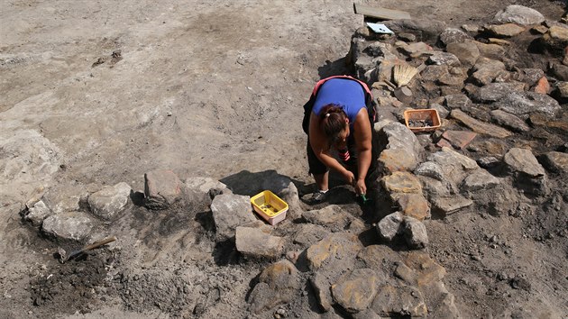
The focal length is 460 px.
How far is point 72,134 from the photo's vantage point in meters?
5.64

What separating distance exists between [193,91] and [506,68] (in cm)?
393

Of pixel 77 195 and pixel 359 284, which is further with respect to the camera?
pixel 77 195

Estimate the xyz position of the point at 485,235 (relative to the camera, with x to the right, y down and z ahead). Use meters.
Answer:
(1.52, 0.57, 3.49)

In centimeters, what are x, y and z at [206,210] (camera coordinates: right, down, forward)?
(-67, 44, 399)

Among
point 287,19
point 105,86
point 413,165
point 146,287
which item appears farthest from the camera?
point 287,19

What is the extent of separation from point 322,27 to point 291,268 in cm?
557

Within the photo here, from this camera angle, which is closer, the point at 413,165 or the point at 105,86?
the point at 413,165

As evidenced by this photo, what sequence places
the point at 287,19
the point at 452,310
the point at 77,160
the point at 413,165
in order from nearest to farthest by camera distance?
the point at 452,310 < the point at 413,165 < the point at 77,160 < the point at 287,19

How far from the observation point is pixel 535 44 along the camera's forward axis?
229 inches

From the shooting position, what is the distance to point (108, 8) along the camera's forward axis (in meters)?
8.48

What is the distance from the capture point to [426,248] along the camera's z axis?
3.23 meters

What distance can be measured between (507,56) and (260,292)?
181 inches

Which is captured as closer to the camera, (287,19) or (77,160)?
(77,160)

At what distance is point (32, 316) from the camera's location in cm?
327

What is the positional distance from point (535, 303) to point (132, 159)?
13.6 feet

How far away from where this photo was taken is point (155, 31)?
774cm

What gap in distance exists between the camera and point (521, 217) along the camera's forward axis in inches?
143

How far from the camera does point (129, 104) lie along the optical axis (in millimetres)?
6082

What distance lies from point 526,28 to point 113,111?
5.62 metres

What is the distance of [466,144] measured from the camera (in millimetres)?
4293

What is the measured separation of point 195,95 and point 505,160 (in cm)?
386

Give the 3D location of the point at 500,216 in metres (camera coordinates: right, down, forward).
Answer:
(1.69, 0.45, 3.62)
